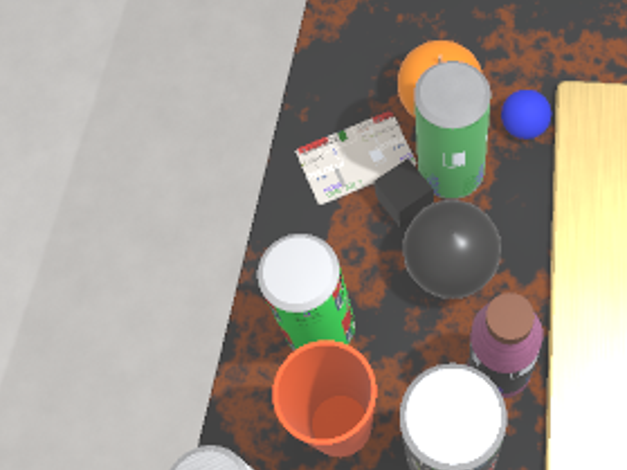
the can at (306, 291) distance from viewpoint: 0.673 metres.
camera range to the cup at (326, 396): 0.775 metres.
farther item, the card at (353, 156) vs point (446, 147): The card at (353, 156).
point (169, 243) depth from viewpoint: 1.804 metres.
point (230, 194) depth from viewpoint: 1.823 metres.
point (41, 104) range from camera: 1.930 metres.
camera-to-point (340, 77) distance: 0.879 metres.
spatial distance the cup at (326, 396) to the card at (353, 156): 0.197 metres.
